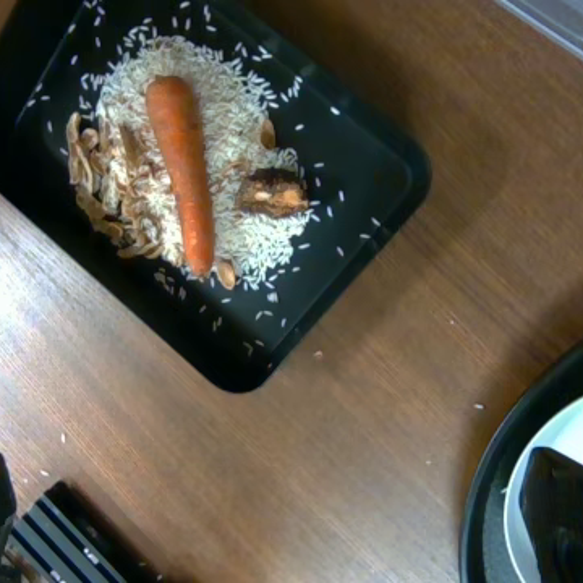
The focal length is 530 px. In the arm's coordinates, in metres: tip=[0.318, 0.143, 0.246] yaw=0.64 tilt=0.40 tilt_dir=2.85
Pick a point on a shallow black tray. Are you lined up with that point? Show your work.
Shallow black tray: pixel (28, 91)
Going straight down, the gripper lands at: (367, 293)
Gap right in the picture ≈ -0.241 m
Gap up in the picture ≈ 0.135 m
Picture right, in the arm's axes = (cos(yaw), sin(yaw)) = (cos(0.64), sin(0.64)) = (0.802, 0.597)
Picture up, in the arm's axes = (-sin(yaw), cos(yaw)) = (-0.597, 0.802)
Move = gap right × picture right + gap up × picture up = -0.241 × (0.802, 0.597) + 0.135 × (-0.597, 0.802) = (-0.274, -0.036) m
New position = tip + move = (0.318, 0.143) + (-0.274, -0.036) = (0.044, 0.107) m
Distance to move = √((-0.274)² + (-0.036)²) = 0.276 m
Lined up (within 0.02 m)? 0.276 ≥ 0.02, so no
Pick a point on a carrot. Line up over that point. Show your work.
Carrot: pixel (170, 104)
Going straight down, the gripper lands at: (367, 293)
Gap right in the picture ≈ -0.119 m
Gap up in the picture ≈ 0.115 m
Picture right, in the arm's axes = (cos(yaw), sin(yaw)) = (cos(0.64), sin(0.64)) = (0.802, 0.597)
Picture up, in the arm's axes = (-sin(yaw), cos(yaw)) = (-0.597, 0.802)
Move = gap right × picture right + gap up × picture up = -0.119 × (0.802, 0.597) + 0.115 × (-0.597, 0.802) = (-0.164, 0.021) m
New position = tip + move = (0.318, 0.143) + (-0.164, 0.021) = (0.154, 0.164) m
Distance to move = √((-0.164)² + 0.021²) = 0.165 m
Lined up to begin with (within 0.02 m)? 0.165 ≥ 0.02, so no
